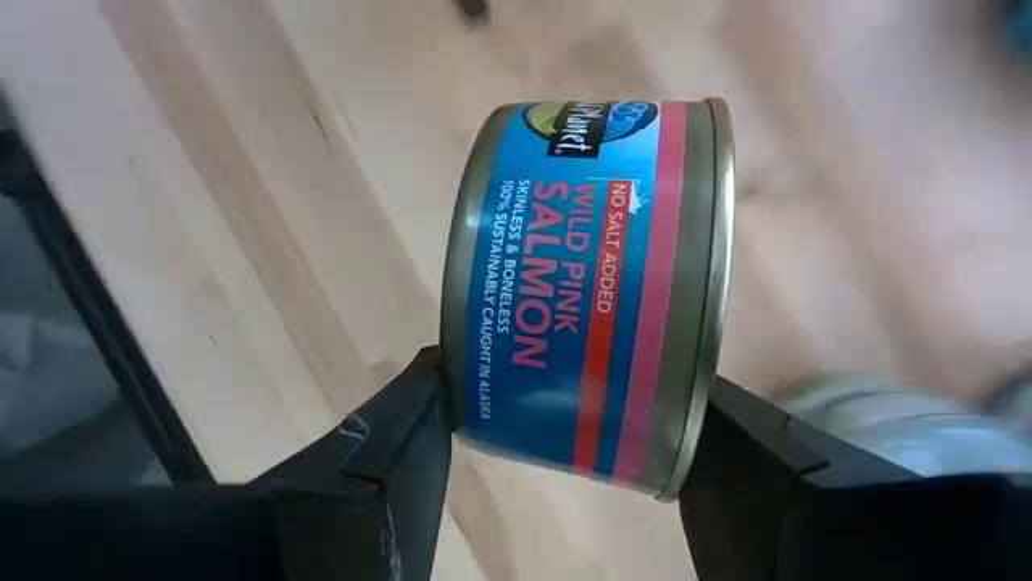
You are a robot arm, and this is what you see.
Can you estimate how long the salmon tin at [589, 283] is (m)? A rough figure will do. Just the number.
0.07

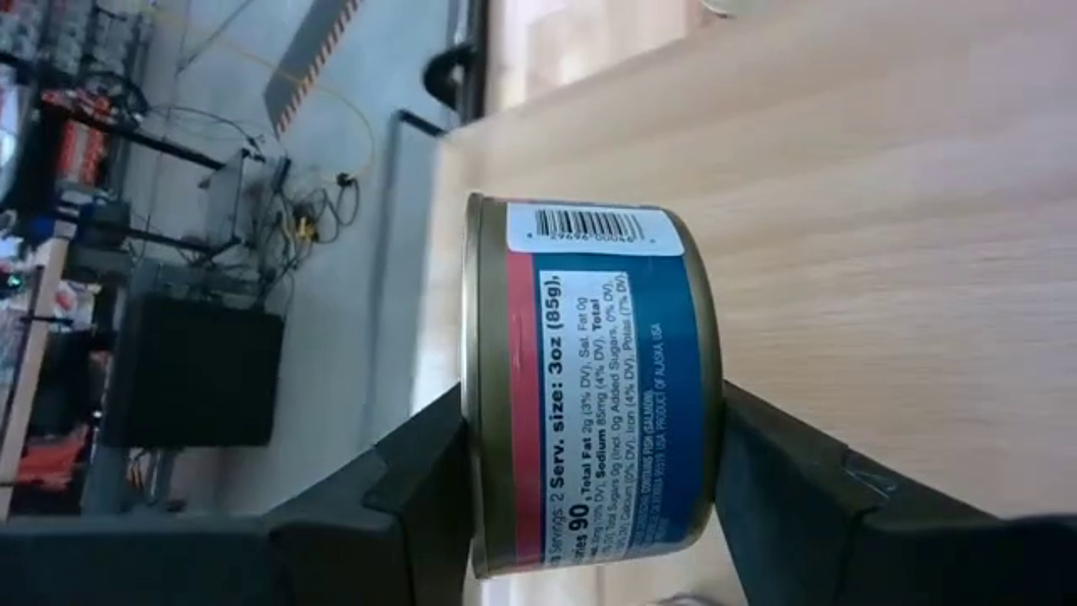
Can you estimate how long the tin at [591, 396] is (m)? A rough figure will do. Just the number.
0.06

